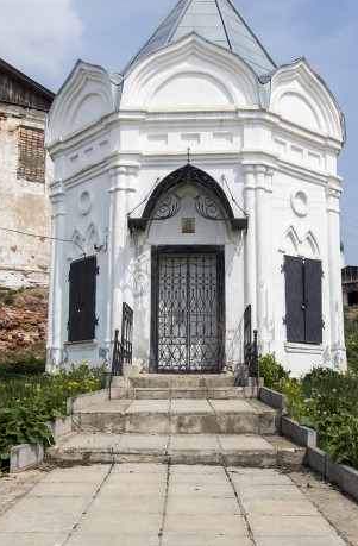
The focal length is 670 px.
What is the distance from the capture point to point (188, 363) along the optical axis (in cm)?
1125

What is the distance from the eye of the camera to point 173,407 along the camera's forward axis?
26.2 feet

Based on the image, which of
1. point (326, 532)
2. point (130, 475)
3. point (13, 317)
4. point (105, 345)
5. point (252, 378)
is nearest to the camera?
point (326, 532)

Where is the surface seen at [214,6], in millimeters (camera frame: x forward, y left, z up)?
(14148, -745, 5574)

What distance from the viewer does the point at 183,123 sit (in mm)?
11847

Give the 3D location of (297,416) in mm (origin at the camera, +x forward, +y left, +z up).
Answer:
(7104, -1259, -1524)

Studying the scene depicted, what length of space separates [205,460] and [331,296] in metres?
7.12

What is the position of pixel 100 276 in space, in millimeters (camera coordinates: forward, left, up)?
(11847, 1387, -63)

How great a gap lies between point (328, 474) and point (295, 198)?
24.6 ft

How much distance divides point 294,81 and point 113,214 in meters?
4.43

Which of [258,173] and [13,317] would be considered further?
[13,317]

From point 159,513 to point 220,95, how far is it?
9.06 meters

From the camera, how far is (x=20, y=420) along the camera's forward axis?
620 centimetres

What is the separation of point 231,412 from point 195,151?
5599 millimetres

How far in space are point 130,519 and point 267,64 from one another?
448 inches

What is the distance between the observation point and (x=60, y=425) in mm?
6922

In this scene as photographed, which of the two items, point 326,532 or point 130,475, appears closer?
point 326,532

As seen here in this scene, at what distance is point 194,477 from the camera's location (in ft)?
18.3

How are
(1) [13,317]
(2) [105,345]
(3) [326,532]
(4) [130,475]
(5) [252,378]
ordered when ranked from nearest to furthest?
(3) [326,532], (4) [130,475], (5) [252,378], (2) [105,345], (1) [13,317]

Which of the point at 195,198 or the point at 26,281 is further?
the point at 26,281

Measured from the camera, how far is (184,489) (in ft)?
16.9

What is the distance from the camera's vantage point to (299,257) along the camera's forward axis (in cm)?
1220

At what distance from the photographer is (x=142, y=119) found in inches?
466
